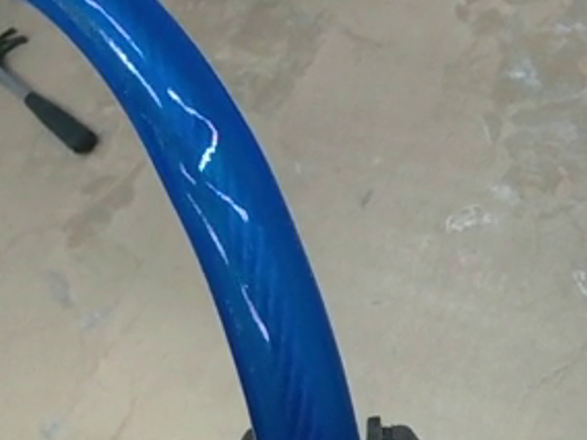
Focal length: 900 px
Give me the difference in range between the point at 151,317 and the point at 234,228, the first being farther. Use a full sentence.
The extra depth of the point at 151,317 over the point at 234,228 is 17.2 inches.
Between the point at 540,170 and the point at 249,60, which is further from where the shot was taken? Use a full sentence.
Given the point at 249,60 and the point at 540,170, the farther one from the lens is the point at 249,60.
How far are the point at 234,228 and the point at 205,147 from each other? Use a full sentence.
Between the point at 234,228 and the point at 205,147, the distance is 0.4 inches.
